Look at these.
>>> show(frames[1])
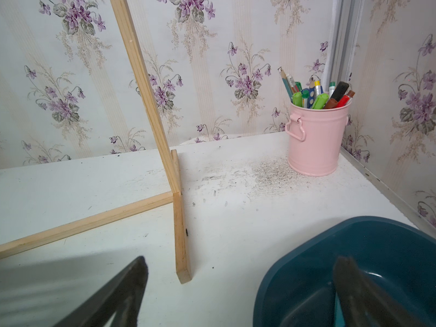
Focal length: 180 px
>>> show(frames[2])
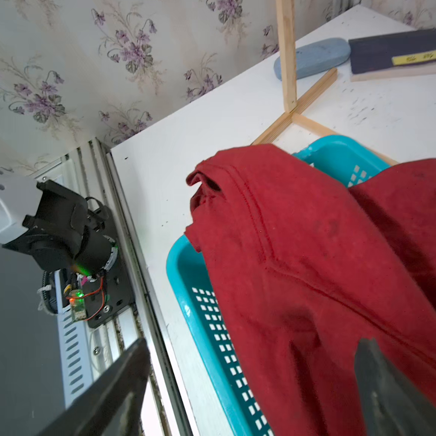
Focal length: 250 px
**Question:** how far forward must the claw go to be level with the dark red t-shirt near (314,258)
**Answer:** 0.080 m

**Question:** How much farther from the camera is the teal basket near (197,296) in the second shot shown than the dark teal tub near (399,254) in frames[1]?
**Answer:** 0.097 m

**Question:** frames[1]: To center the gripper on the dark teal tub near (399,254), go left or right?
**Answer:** Right

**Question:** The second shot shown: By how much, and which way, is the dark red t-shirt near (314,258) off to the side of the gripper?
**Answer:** 0.044 m right

